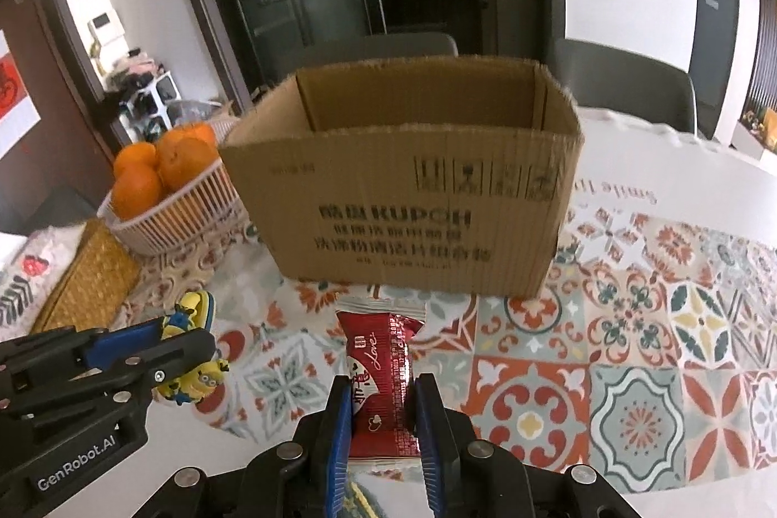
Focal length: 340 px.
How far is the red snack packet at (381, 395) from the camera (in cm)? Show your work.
True size ≈ 5.6 cm
Edge pixels: (381, 300), (381, 458)
Size in pixels = 458 − 300 = 158 px
Depth = focal length × true size / size in pixels = 340 × 5.6 / 158 = 12.1 cm
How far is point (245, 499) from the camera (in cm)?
6.1
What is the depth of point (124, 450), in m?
0.076
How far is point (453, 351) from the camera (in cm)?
25.3
